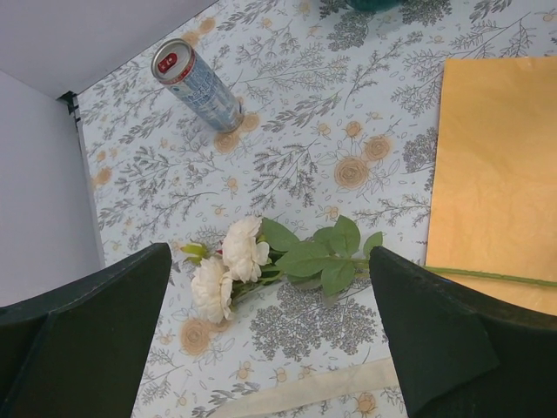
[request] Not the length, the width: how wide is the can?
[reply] 0.048 m
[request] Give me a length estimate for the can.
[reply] 0.138 m
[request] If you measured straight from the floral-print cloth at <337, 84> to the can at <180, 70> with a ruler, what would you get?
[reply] 0.198 m
